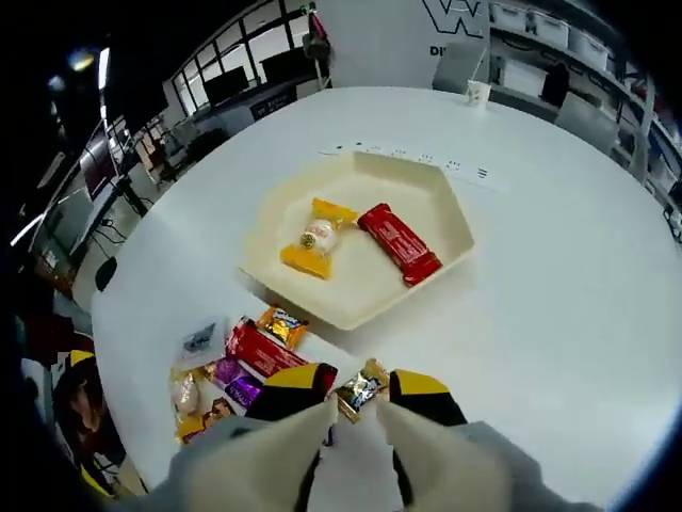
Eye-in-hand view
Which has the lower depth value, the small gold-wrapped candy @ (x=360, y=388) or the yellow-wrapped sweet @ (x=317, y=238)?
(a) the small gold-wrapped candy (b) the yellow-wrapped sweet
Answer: a
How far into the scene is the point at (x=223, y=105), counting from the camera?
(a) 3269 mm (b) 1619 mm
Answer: b
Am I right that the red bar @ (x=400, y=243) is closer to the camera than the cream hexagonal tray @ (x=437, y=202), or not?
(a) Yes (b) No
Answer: a
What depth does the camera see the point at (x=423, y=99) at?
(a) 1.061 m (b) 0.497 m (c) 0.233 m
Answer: b
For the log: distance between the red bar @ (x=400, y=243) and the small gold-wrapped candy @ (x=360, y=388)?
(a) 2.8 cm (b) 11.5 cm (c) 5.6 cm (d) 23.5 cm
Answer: b
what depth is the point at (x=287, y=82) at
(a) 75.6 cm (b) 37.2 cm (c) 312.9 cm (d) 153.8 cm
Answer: d
